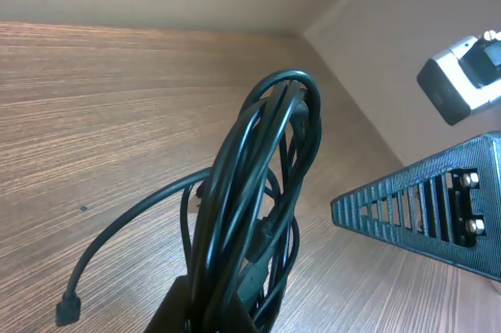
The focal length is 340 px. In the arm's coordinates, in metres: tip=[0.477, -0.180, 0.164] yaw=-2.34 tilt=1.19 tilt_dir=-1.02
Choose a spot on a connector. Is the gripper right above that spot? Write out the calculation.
Connector: at (67, 313)
Going straight down, the gripper lands at: (201, 294)
Error right in the image ≈ -0.002 m
Error up in the image ≈ 0.033 m (as if seen from straight overhead; perspective puts the point's pixel below the landing spot)
Image right, in the arm's axes = (cos(yaw), sin(yaw)) = (cos(-2.34), sin(-2.34)) = (-0.696, -0.718)
Image up, in the arm's axes = (-sin(yaw), cos(yaw)) = (0.718, -0.696)
Move = error right × image right + error up × image up = -0.002 × (-0.696, -0.718) + 0.033 × (0.718, -0.696) = (0.025, -0.022) m
Target = tip + move = (0.477, -0.180) + (0.025, -0.022) = (0.502, -0.202) m
Length of the move = √(0.025² + (-0.022)²) = 0.033 m
Lined up (within 0.02 m)? 0.033 ≥ 0.02, so no
